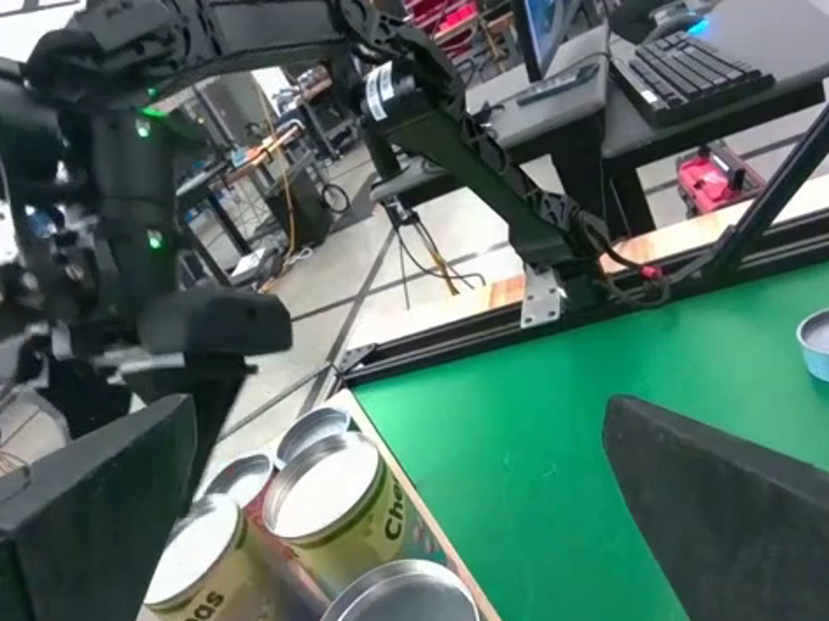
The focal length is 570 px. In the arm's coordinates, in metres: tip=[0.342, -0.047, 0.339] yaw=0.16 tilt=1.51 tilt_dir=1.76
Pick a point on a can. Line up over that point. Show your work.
Can: pixel (340, 513)
Going straight down, the gripper lands: below the picture
Error right in the picture ≈ -0.070 m
Error up in the picture ≈ 0.108 m
Picture right, in the arm's axes = (cos(yaw), sin(yaw)) = (cos(0.16), sin(0.16)) = (0.987, 0.159)
Picture up, in the arm's axes = (-sin(yaw), cos(yaw)) = (-0.159, 0.987)
Move = error right · picture right + error up · picture up = -0.070 · (0.987, 0.159) + 0.108 · (-0.159, 0.987) = (-0.086, 0.095) m
Goal = tip + move = (0.342, -0.047) + (-0.086, 0.095) = (0.256, 0.048) m
Length of the move = √((-0.086)² + 0.095²) = 0.128 m
Lined up before the move (within 0.02 m)? 0.128 ≥ 0.02, so no
